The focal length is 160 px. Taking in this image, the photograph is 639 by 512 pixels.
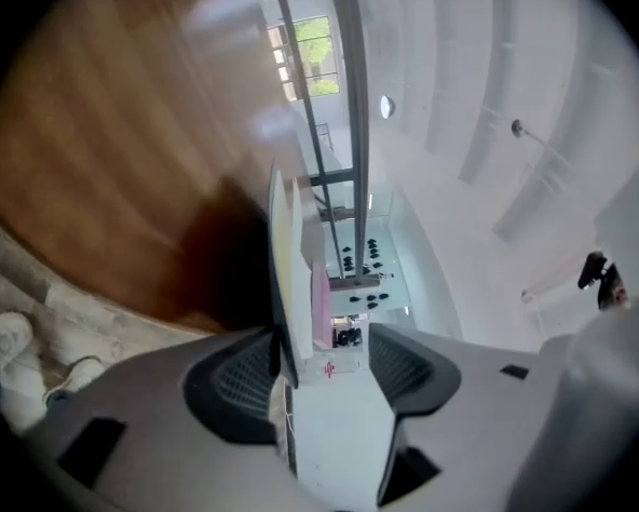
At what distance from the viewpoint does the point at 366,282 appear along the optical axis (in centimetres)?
219.3

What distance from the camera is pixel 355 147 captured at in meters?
0.671

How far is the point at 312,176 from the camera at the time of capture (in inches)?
31.89

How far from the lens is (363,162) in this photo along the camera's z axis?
2.359 ft
